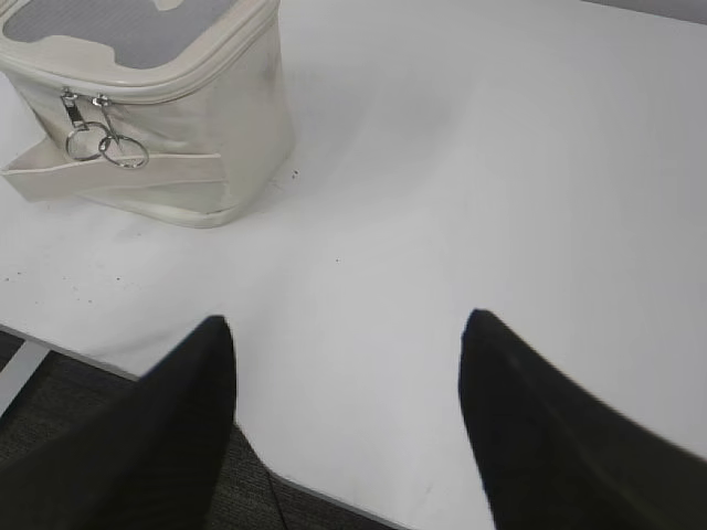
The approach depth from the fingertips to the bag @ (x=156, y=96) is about 227 millimetres.
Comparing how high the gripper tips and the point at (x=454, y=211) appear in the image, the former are lower.
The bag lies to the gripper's left.
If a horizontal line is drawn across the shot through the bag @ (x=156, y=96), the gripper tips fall below it.
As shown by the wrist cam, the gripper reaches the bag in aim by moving up.
